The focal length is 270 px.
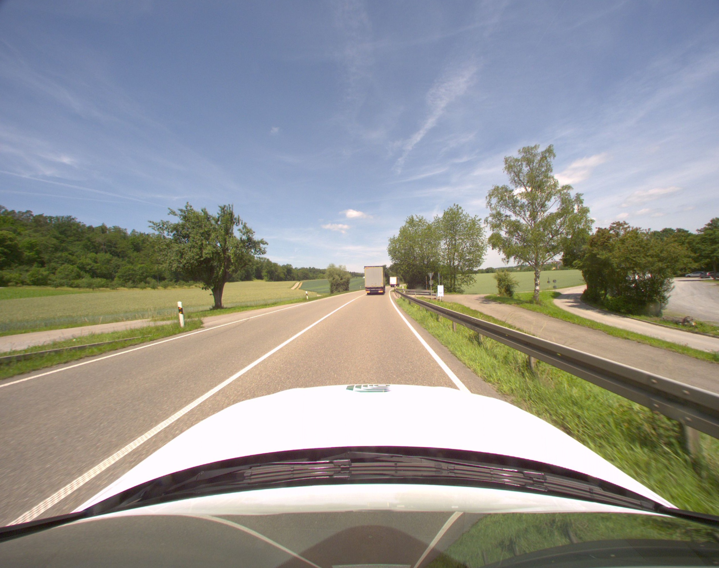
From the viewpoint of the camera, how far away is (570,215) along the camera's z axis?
25.6 meters

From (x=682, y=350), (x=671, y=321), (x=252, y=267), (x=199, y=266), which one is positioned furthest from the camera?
(x=252, y=267)

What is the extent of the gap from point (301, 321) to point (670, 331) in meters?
24.8

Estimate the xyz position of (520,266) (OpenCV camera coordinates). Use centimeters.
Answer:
(1556, -154, 2685)

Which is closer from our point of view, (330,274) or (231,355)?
(231,355)

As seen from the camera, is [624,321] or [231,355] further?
[624,321]

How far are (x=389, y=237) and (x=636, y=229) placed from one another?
33.6 meters

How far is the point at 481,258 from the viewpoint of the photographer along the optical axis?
44500mm

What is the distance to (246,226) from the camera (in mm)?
25483

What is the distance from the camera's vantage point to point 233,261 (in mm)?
26577

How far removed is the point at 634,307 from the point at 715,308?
10703mm

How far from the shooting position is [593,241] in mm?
29792

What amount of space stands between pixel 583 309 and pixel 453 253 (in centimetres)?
1909

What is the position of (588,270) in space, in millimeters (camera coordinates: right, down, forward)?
(29878, -1607, 35851)

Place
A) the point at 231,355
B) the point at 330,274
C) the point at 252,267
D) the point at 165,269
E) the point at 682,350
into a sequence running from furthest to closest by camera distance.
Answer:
1. the point at 330,274
2. the point at 252,267
3. the point at 165,269
4. the point at 682,350
5. the point at 231,355

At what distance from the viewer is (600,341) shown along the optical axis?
1425 centimetres

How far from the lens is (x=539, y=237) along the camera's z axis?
23.5 m

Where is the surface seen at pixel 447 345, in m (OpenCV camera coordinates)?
(2.03, 1.52, 6.59)

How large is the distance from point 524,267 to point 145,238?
126ft

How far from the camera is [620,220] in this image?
29.2 metres

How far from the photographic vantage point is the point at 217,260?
33.2 m

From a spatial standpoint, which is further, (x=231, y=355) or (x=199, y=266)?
(x=199, y=266)

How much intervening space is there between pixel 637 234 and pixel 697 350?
53.7 feet
